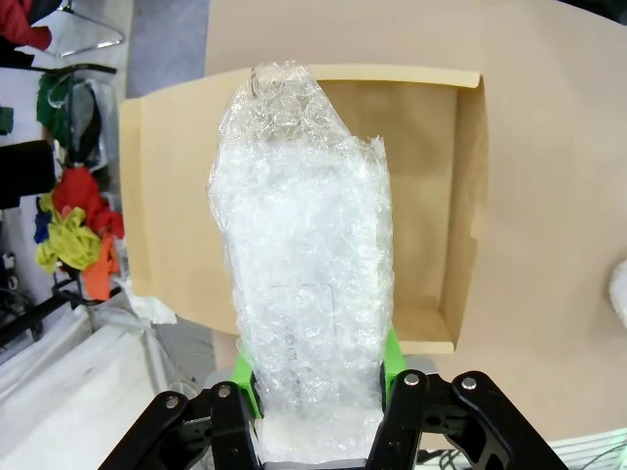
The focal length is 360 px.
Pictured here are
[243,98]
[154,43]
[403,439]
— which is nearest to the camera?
[403,439]

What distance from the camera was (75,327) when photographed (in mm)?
1459

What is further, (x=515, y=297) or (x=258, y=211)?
(x=515, y=297)

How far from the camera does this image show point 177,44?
119.4 centimetres

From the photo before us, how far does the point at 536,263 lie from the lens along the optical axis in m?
0.349

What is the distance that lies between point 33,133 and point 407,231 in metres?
1.910

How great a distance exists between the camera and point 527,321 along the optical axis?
36.7cm

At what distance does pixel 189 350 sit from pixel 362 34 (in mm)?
1569

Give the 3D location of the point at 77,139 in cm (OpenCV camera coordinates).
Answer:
(-93.9, -39.9, 114.5)

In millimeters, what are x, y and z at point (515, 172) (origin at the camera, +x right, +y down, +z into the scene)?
(210, -71, 329)

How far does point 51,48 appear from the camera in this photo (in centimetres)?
126.8

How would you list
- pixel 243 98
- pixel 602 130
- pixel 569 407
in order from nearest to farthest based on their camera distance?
pixel 243 98 < pixel 602 130 < pixel 569 407

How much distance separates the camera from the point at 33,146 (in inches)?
40.59

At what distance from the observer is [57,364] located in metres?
1.184

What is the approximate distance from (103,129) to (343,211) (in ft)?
4.866

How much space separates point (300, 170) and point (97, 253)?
4.848ft

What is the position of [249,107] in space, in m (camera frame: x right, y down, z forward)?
(-0.021, -0.041, 0.104)

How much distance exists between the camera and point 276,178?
0.341 ft

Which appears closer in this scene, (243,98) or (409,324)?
(243,98)

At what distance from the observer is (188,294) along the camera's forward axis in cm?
33.9

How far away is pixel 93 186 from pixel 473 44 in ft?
4.596

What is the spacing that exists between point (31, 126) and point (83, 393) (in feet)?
4.384

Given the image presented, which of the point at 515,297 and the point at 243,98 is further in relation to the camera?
the point at 515,297
